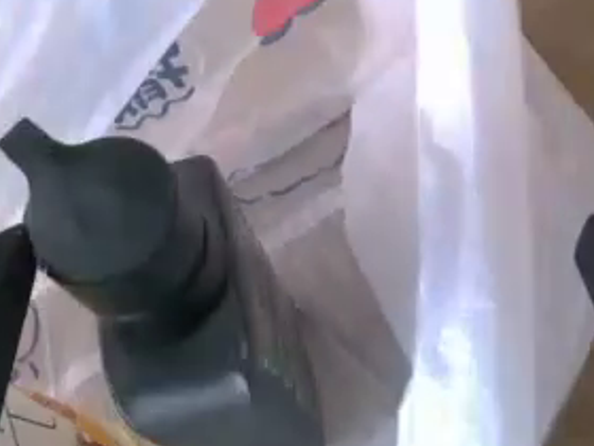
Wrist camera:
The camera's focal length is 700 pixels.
Q: Estimate the real-world distance between point (552, 170) and the pump bottle at pixel (177, 315). (in inches) No need to be exact. Digits only.
A: 5
Q: Depth of point (510, 179) from the viewer? (in inches) No need to be exact. Digits only.
A: 7
Q: distance from camera to the pump bottle at pixel (177, 315)? (in inches) No need to be exact. Digits only.
A: 6
Q: Tell me the distance from the viewpoint to point (153, 298). (in inches) No need to be exact. Digits only.
A: 6
